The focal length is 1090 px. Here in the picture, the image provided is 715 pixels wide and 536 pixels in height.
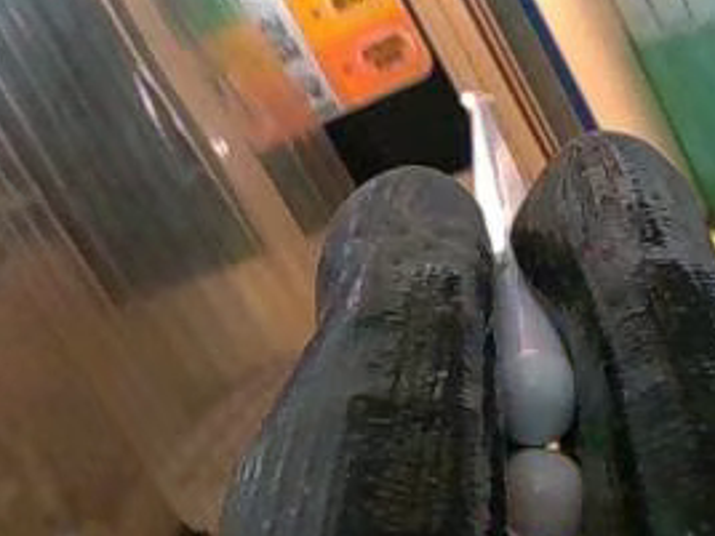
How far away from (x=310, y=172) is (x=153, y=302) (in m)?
0.061

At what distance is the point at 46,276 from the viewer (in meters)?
0.308

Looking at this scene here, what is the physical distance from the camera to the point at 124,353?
317 millimetres

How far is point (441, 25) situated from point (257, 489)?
0.853ft

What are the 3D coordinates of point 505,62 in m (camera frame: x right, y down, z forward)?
(0.043, -0.061, 0.309)

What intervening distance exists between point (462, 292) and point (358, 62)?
10.14 inches

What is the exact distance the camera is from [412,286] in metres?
0.074

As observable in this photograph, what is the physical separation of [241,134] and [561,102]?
0.094 meters

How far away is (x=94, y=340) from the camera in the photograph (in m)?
0.315

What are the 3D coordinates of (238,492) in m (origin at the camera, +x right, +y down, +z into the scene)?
(-0.007, 0.013, 0.068)

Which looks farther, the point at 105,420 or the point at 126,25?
the point at 105,420

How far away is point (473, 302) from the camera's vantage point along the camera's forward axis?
0.244 feet

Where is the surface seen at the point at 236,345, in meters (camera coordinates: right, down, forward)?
(-0.035, 0.021, 0.320)

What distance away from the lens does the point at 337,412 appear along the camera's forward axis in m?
0.065

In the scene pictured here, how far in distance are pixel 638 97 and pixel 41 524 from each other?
20.3cm

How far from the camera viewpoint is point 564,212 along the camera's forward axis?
0.282 ft

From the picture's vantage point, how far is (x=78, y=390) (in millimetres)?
318

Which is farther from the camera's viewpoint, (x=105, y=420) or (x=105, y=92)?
(x=105, y=420)

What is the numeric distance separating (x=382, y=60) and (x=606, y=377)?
0.260 m

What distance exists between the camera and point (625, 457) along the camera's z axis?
65 millimetres
